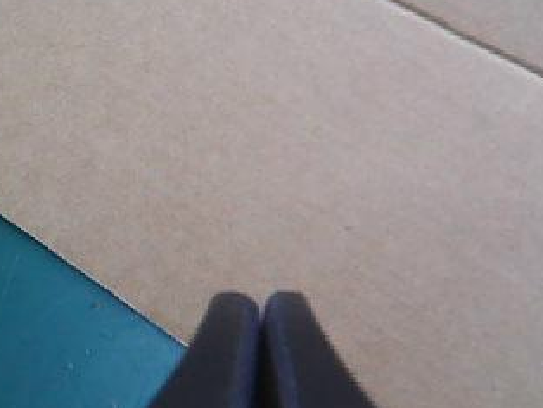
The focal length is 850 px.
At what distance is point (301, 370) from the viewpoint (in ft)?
0.317

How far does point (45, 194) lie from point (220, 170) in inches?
1.83

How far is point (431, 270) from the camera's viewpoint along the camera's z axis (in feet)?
0.701

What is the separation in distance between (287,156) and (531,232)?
64 millimetres

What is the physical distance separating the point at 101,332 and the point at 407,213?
0.082 metres

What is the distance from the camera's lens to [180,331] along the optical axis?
21.2cm

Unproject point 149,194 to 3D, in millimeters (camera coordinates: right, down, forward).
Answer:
(-32, -3, 224)

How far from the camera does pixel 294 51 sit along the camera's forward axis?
0.234m

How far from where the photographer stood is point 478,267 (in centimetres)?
21.3

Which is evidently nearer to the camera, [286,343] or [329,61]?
[286,343]

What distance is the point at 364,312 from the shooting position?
0.211 meters

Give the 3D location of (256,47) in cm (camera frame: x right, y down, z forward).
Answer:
(-0.4, -4.4, 23.5)

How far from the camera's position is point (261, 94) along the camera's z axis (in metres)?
0.231

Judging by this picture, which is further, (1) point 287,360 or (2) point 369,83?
(2) point 369,83

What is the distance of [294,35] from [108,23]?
5.4cm

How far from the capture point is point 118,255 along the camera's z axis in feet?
0.719

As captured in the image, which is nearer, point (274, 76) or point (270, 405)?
point (270, 405)

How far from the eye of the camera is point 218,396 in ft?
0.299

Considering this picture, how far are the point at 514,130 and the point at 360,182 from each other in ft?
0.133

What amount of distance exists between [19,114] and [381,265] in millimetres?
106

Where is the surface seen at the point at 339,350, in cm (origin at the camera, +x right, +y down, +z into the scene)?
(1.6, 3.4, 20.8)
